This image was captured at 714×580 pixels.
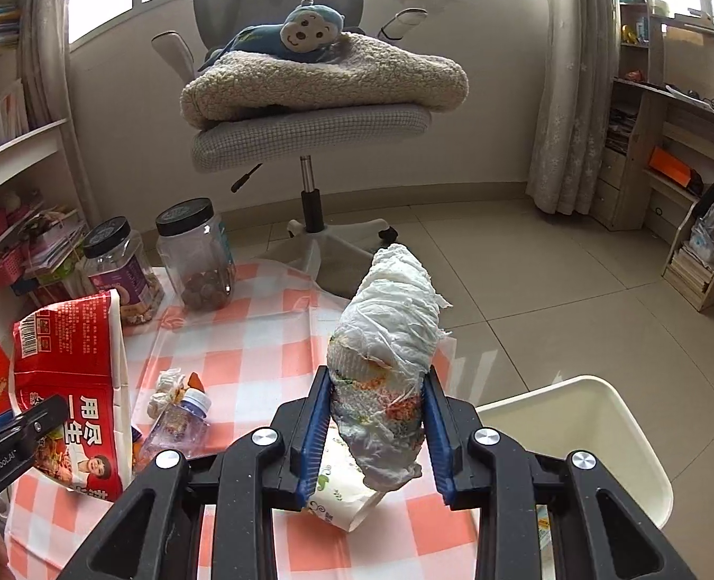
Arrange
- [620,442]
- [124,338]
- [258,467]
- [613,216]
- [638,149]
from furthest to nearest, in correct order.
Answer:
[613,216] > [638,149] > [124,338] > [620,442] > [258,467]

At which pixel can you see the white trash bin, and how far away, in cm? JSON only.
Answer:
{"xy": [616, 442], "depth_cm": 26.7}

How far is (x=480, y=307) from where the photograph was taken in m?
0.83

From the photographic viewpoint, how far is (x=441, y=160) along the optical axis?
4.239 ft

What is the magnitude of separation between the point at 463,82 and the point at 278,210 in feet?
3.14

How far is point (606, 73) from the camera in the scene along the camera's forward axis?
0.79m

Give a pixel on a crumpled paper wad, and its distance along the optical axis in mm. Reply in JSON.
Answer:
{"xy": [388, 347], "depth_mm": 100}

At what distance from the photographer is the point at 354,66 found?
0.49 meters

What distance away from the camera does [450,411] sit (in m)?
0.09

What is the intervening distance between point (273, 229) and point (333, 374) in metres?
1.27

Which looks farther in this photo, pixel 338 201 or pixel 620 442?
pixel 338 201

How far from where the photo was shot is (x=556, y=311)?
0.79 m

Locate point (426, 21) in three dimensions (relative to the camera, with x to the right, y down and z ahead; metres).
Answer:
(0.247, -1.043, 0.925)

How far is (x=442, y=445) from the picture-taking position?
74 mm

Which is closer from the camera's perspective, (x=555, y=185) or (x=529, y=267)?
(x=529, y=267)

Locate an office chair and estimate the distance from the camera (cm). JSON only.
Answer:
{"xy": [309, 125], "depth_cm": 47.9}

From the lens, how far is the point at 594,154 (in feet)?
3.32

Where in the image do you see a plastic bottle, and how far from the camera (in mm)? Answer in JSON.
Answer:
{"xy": [177, 421], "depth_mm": 270}

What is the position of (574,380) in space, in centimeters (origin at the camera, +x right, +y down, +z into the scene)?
(25.5, 10.8, 31.3)

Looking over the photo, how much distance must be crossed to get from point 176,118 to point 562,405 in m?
1.42

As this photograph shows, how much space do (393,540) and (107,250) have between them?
0.52 m
